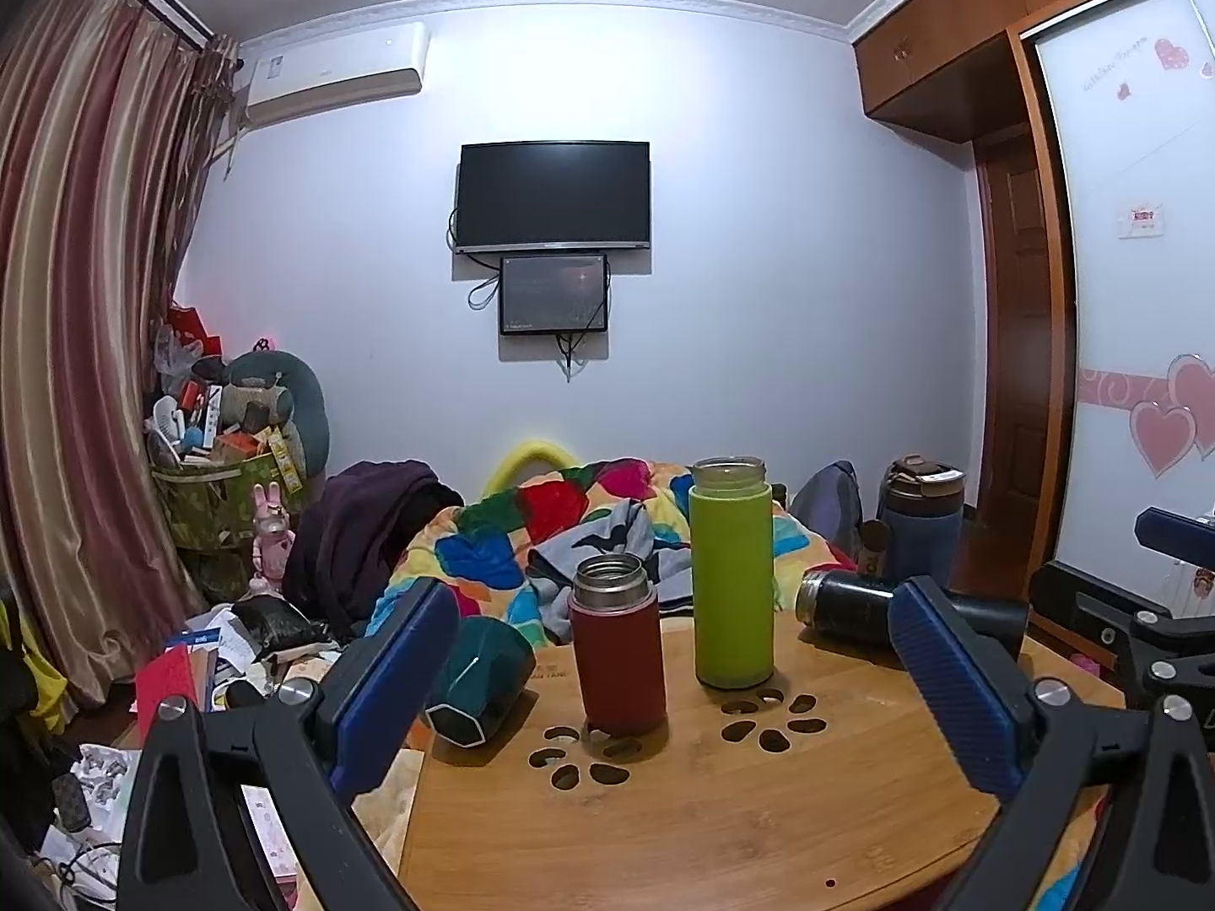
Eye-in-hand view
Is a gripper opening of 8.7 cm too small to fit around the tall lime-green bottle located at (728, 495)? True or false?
false
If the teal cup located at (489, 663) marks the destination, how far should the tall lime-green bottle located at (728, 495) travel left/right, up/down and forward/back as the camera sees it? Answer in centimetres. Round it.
left by 17, then down by 12, then back by 3
